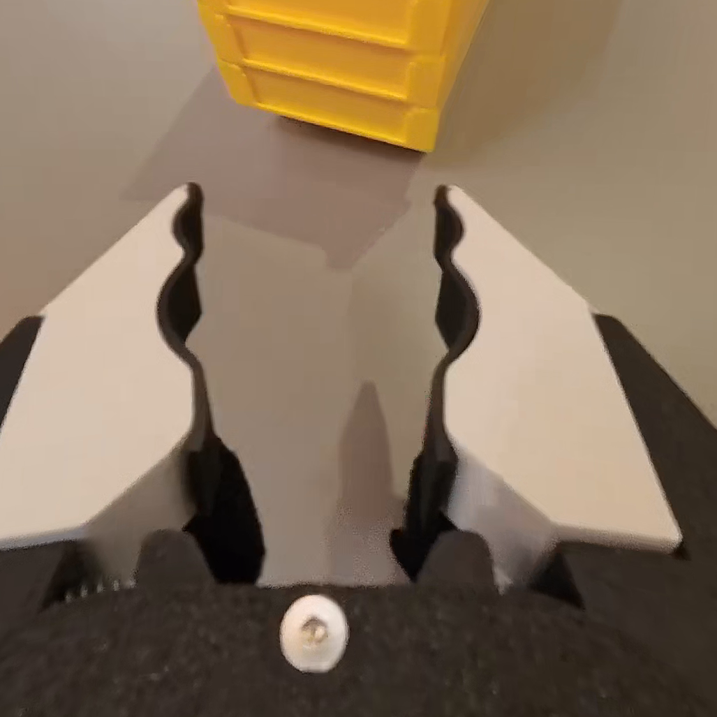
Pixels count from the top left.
| pixel [713, 329] depth value | 225 mm |
| closer to viewer pixel [385, 9] vs pixel [333, 376] | Pixel [385, 9] |
| pixel [385, 530] depth from viewpoint | 212 mm |
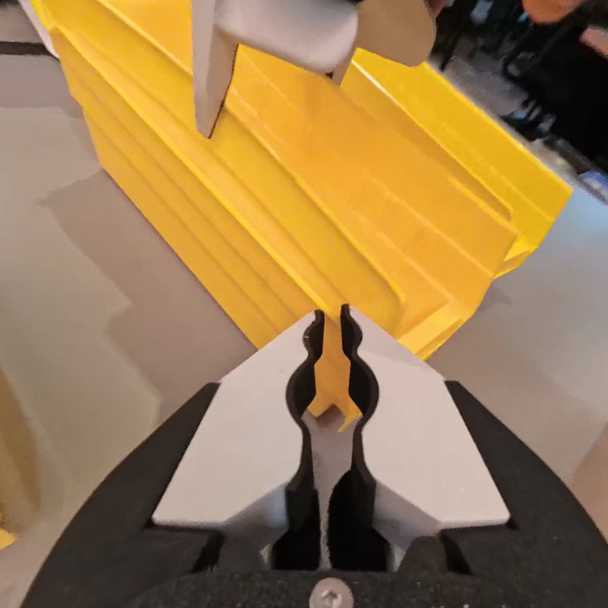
| pixel [450, 7] depth value | 3274 mm |
| closer to viewer pixel [25, 40] vs pixel [546, 407] | Pixel [546, 407] |
| pixel [24, 489] depth from viewpoint | 172 mm |
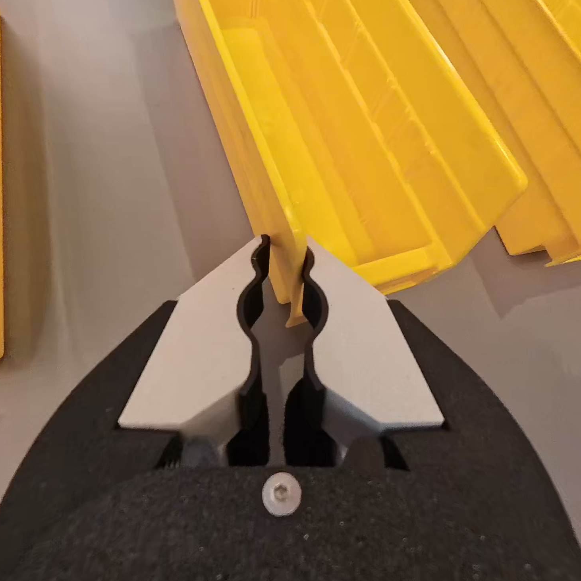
| pixel [553, 207] depth value | 203 mm |
| closer to viewer pixel [70, 226] vs pixel [320, 101] | Pixel [70, 226] |
| pixel [116, 48] depth from viewpoint | 238 mm |
